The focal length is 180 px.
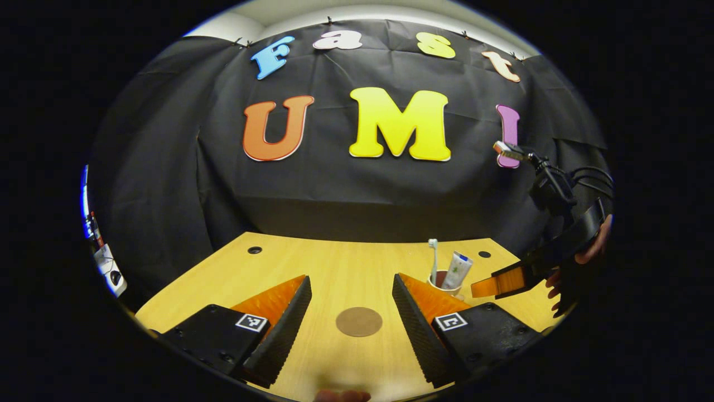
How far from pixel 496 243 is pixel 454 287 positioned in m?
0.51

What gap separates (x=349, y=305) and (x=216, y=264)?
1.315ft

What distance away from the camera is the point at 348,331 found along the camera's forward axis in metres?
0.25

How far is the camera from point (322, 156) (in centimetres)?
55.9

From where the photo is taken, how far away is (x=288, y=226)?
2.044 ft

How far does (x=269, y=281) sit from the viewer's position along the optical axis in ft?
1.21

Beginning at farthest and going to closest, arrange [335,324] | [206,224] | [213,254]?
[206,224], [213,254], [335,324]

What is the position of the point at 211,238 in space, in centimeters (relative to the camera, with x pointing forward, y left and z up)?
(62.0, 68.0, -17.0)

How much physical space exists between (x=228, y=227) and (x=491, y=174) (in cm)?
110.4

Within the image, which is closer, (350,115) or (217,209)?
(350,115)

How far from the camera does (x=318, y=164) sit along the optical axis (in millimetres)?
565

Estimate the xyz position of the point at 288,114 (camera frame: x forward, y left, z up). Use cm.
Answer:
(52.1, 24.0, 36.6)

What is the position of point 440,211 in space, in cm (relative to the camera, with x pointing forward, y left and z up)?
(60.0, -30.8, -2.4)

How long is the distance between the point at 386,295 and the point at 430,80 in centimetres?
79.8

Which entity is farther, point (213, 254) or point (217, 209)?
point (217, 209)

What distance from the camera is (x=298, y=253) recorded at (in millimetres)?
523

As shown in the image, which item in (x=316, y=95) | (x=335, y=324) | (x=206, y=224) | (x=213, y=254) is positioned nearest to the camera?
(x=335, y=324)

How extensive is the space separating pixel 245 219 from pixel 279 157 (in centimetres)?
31.4

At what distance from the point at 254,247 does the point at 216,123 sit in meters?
0.60

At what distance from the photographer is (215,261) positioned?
1.275 ft

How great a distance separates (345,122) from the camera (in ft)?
1.74

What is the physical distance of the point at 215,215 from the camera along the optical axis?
23.52 inches

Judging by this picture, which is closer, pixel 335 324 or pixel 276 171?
pixel 335 324
